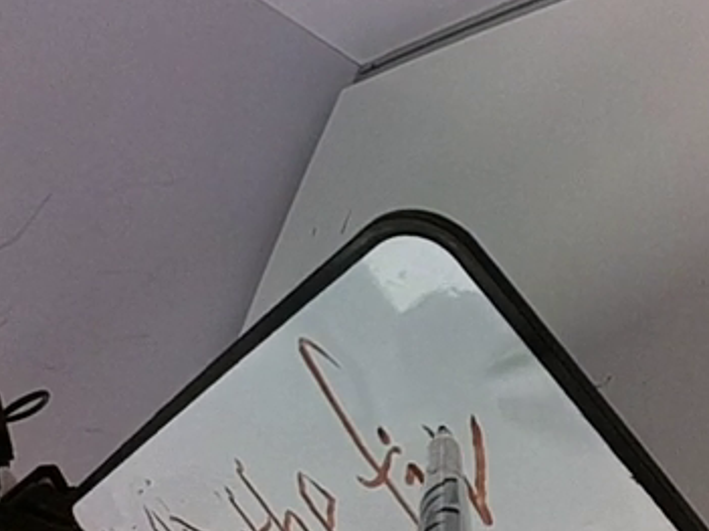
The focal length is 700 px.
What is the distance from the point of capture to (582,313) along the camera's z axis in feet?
1.190

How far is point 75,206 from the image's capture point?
0.703 m

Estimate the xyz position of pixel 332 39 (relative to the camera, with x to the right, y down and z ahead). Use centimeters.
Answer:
(-3.2, -28.0, 83.5)

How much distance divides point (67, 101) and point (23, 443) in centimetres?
36.2

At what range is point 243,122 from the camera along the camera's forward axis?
798 mm

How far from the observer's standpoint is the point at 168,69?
0.754 meters

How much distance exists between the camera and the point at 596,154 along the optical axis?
1.336ft

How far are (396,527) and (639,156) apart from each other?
26.4 cm

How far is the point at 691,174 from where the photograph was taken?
0.336 meters

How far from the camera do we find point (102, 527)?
32.9 cm

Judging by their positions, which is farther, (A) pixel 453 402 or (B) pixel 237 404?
(B) pixel 237 404

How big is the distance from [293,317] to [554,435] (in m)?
0.081

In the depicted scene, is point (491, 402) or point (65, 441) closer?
point (491, 402)

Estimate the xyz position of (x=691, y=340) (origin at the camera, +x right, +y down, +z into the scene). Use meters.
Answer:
(0.156, 0.036, 0.296)

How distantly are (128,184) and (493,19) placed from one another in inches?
16.48

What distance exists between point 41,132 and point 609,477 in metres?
0.680

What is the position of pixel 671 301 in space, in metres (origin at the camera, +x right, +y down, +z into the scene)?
(0.154, 0.018, 0.315)

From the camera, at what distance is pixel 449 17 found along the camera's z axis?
691mm

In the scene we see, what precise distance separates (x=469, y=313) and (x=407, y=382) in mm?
31

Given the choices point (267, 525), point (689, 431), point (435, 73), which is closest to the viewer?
point (267, 525)

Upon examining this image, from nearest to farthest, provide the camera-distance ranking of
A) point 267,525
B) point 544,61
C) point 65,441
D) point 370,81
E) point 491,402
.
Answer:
1. point 491,402
2. point 267,525
3. point 544,61
4. point 65,441
5. point 370,81

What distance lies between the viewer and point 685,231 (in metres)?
0.325

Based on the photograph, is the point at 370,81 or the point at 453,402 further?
the point at 370,81
